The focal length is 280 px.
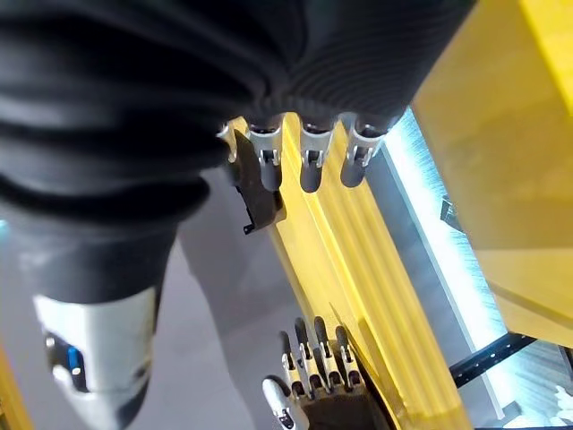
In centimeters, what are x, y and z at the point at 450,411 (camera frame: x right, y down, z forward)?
(15.6, 16.0, 24.8)

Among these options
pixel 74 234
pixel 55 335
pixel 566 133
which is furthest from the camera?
pixel 566 133

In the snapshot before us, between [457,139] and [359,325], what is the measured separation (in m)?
0.512

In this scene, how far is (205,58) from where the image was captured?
0.055 metres

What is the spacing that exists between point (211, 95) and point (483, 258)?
0.785 m

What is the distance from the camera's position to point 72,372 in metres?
0.092

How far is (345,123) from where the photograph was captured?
0.243 m

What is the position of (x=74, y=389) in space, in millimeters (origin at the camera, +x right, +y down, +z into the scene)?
(-68, 55, 97)

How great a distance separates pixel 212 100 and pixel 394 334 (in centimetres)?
24.6

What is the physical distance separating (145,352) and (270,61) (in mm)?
98

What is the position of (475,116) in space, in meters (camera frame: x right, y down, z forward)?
(0.364, -0.203, 0.508)

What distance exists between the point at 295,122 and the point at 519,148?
1.475 ft

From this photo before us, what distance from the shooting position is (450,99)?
54.4cm

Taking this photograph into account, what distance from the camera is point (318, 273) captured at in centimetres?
32.1

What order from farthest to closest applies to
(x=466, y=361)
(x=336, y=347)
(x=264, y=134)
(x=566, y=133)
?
(x=466, y=361) > (x=566, y=133) > (x=336, y=347) > (x=264, y=134)

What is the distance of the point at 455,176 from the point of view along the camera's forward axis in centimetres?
62.9

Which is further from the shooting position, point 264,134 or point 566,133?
point 566,133

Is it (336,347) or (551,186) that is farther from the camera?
(551,186)

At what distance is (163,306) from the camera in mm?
803

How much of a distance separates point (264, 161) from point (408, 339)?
19.8 cm

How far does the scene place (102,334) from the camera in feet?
0.273

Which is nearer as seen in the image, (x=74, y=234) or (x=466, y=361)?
(x=74, y=234)

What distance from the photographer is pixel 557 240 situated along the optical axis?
465 mm
